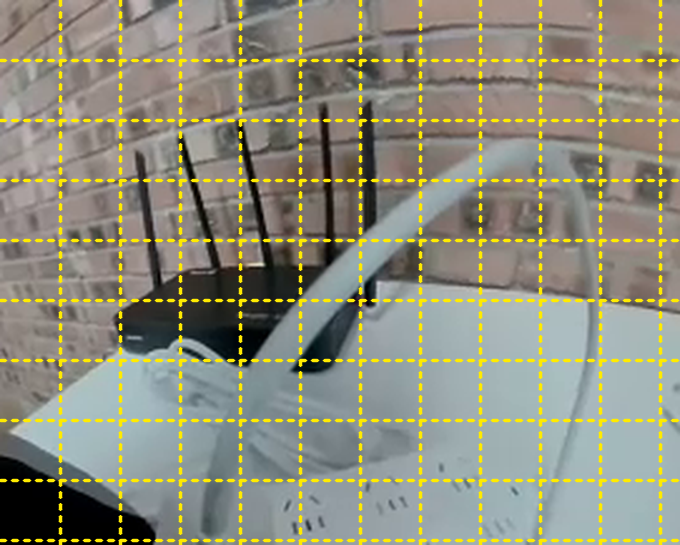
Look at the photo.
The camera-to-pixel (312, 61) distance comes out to 47.1 cm.
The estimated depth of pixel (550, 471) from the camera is 21.2 cm.
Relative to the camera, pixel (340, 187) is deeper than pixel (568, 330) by 12.8 cm.
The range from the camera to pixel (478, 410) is 27.0 cm.
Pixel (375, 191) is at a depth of 38.3 cm.
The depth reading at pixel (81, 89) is 56.0 cm.
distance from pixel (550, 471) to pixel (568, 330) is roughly 21.0 cm
